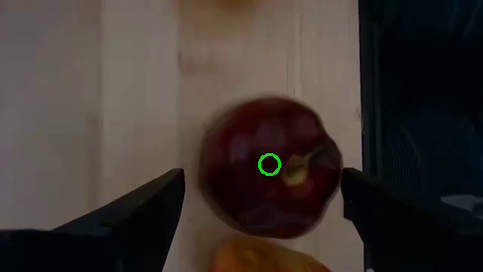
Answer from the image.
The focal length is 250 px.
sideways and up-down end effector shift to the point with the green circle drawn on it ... Right: 0.1 cm / up: 0.8 cm
